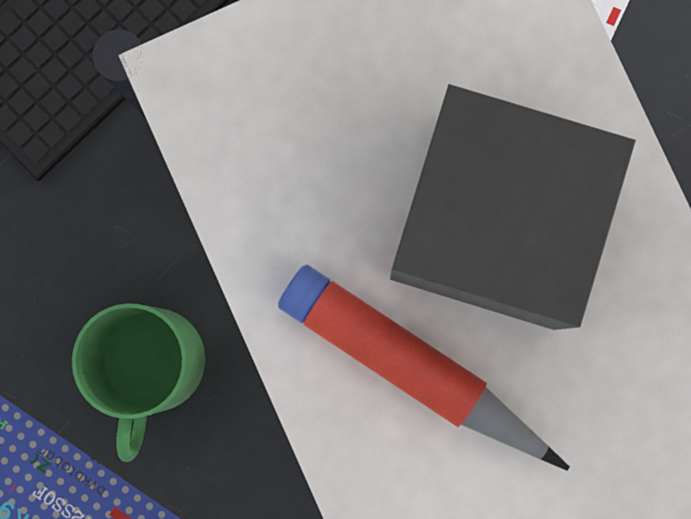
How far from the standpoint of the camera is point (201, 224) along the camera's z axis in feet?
1.450

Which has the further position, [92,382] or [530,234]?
[92,382]

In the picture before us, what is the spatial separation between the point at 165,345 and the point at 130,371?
0.036 metres

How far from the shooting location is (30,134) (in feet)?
3.455

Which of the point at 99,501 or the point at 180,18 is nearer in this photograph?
the point at 180,18

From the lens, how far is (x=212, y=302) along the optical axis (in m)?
1.056

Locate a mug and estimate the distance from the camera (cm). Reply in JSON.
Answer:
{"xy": [136, 366], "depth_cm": 105.0}

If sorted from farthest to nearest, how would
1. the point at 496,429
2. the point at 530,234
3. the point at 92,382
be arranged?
the point at 92,382, the point at 496,429, the point at 530,234

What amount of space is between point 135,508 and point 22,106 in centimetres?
88.3

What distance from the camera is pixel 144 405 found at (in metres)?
1.048

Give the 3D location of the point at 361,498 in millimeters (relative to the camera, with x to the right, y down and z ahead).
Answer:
(5, 82, 434)

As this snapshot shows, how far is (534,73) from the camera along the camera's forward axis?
1.452 feet

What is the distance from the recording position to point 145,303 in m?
1.058

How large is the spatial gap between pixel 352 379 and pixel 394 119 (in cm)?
9.2

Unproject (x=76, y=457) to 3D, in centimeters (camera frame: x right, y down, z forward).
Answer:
(-38.4, 28.2, 180.3)

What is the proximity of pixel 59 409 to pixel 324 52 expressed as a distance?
680 millimetres

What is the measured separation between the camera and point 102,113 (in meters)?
1.056

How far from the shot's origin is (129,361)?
3.447 ft
